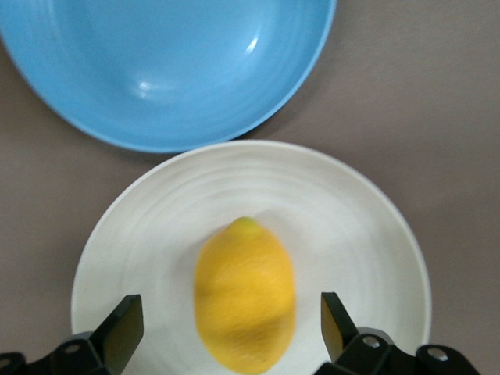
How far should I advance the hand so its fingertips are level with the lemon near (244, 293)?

0.9 centimeters.

